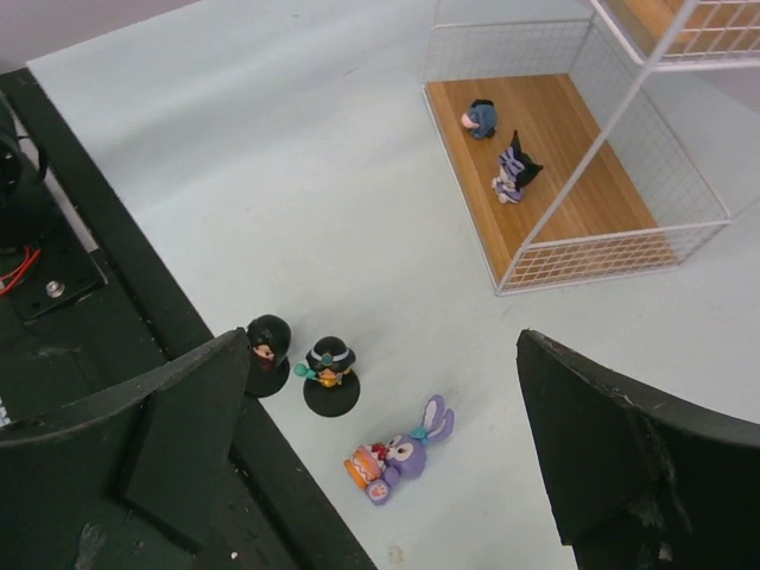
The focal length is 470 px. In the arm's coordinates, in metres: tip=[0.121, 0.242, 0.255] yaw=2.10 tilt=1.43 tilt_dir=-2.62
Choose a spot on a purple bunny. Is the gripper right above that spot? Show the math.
Purple bunny: pixel (398, 451)
Spot straight below the gripper: (375, 463)
Gap right in the picture ≈ 0.016 m
Gap up in the picture ≈ 0.010 m
Picture right, in the arm's axes = (cos(yaw), sin(yaw)) = (cos(2.10), sin(2.10)) = (-0.505, 0.863)
Picture up, in the arm's axes = (-sin(yaw), cos(yaw)) = (-0.863, -0.505)
Move = gap right × picture right + gap up × picture up = 0.016 × (-0.505, 0.863) + 0.010 × (-0.863, -0.505) = (-0.017, 0.009) m
Goal = tip + move = (0.121, 0.242) + (-0.017, 0.009) = (0.104, 0.251) m
Distance to move = √((-0.017)² + 0.009²) = 0.019 m
Lined up (within 0.02 m)? 0.019 < 0.02, so yes
